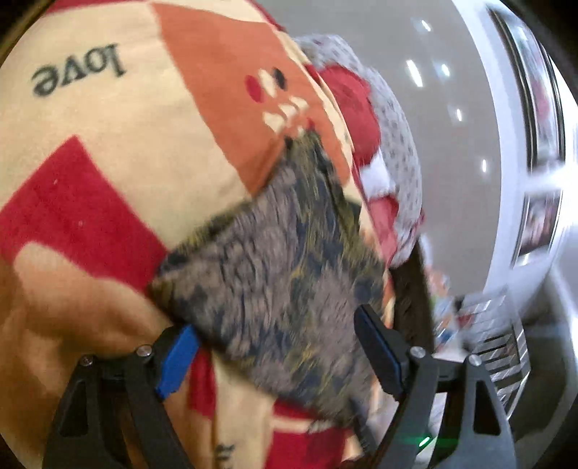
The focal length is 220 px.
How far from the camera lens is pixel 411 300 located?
1207 mm

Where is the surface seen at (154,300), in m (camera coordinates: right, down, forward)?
(-0.056, 0.024, 0.086)

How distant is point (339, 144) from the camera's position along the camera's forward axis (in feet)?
1.09

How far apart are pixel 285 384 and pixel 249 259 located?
105mm

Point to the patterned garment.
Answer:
(289, 260)

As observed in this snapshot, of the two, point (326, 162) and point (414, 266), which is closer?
point (326, 162)

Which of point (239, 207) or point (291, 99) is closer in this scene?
point (239, 207)

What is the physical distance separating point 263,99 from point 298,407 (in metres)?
0.30

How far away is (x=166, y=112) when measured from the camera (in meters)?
0.10

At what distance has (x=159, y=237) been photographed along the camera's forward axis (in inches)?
3.66

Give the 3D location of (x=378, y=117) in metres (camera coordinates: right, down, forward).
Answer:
(0.439, -0.573, 0.789)

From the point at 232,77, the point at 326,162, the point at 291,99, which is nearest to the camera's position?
the point at 232,77

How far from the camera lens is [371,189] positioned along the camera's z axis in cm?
88.3

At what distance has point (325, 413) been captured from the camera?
18.9 centimetres

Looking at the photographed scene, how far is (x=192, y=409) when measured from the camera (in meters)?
0.08

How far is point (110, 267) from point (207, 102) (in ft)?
0.40

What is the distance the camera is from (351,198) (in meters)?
0.34
